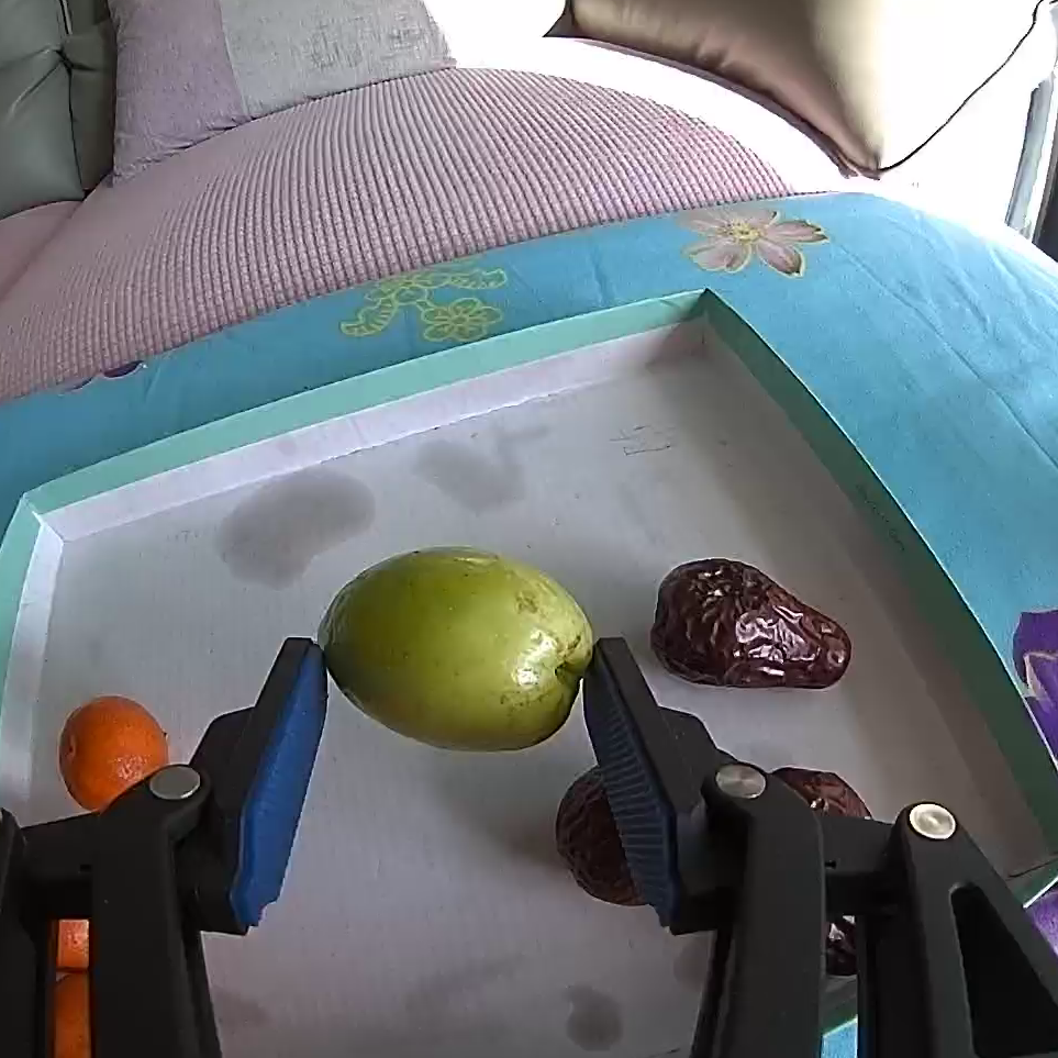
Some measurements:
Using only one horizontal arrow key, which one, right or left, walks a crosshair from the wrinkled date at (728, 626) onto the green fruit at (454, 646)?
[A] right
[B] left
[B] left
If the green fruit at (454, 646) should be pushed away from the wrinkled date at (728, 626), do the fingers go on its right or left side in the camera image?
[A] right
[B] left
[A] right
